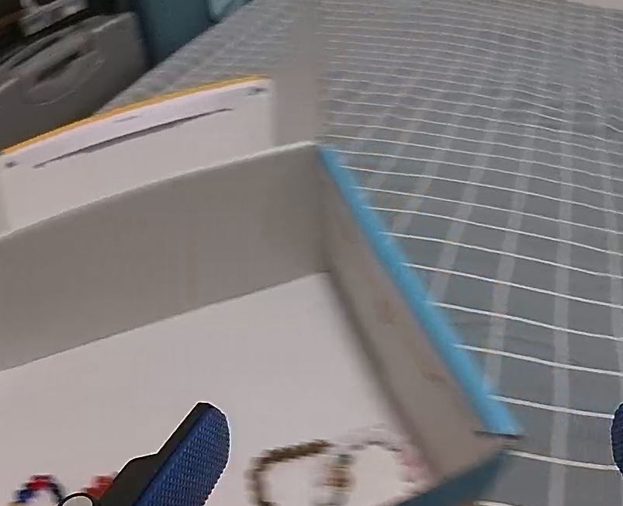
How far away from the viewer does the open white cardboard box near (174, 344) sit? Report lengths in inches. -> about 13.9 inches
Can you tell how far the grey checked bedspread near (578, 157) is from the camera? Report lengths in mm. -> about 514 millimetres
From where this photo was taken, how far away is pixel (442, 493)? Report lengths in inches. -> about 6.4 inches
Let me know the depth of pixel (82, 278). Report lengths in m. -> about 0.323 metres
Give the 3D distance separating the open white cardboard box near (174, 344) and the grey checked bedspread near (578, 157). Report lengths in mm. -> about 497 millimetres
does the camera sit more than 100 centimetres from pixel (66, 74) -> no
